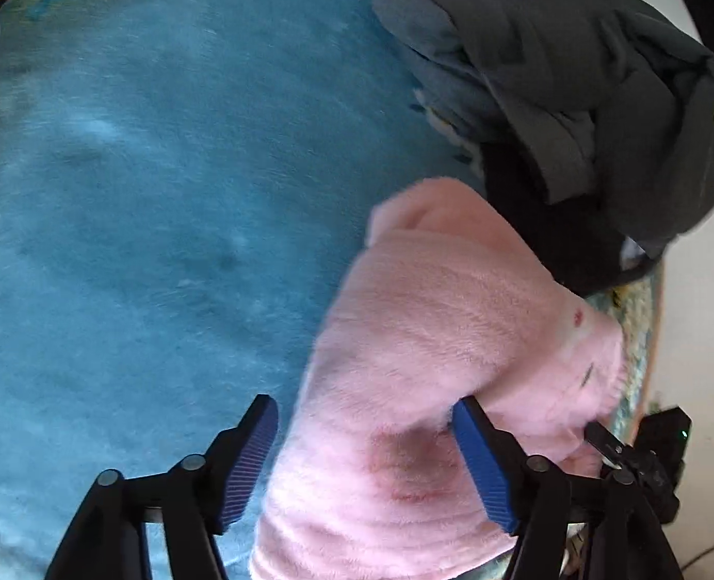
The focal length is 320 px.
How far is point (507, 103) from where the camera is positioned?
0.591 ft

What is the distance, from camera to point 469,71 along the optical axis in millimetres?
177

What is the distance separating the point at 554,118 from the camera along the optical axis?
18.0cm

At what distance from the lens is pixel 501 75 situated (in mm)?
165
